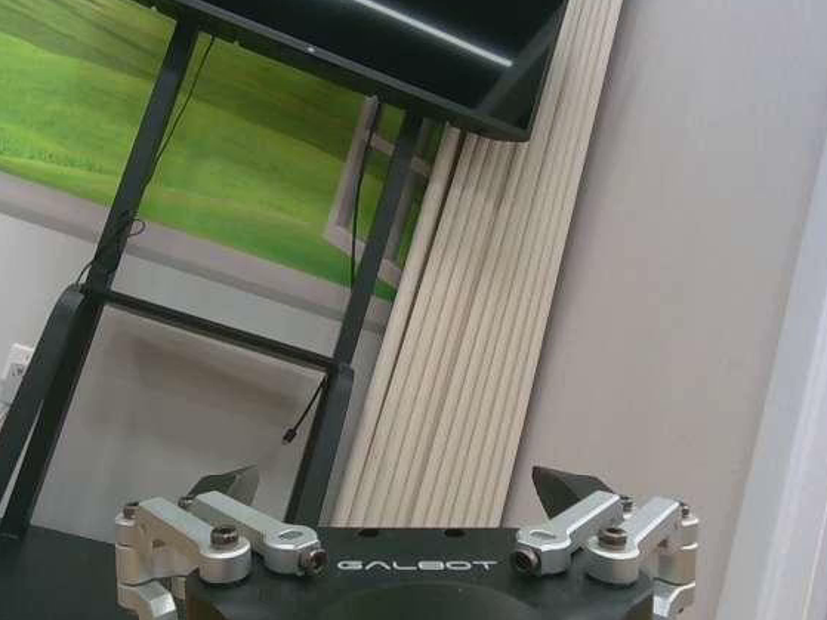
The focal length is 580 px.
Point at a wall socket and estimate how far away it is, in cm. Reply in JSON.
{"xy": [18, 351], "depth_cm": 120.8}
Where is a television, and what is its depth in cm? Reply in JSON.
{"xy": [459, 55], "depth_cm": 117.9}
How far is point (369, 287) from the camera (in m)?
1.246
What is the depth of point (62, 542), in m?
1.143
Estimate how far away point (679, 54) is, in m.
1.218
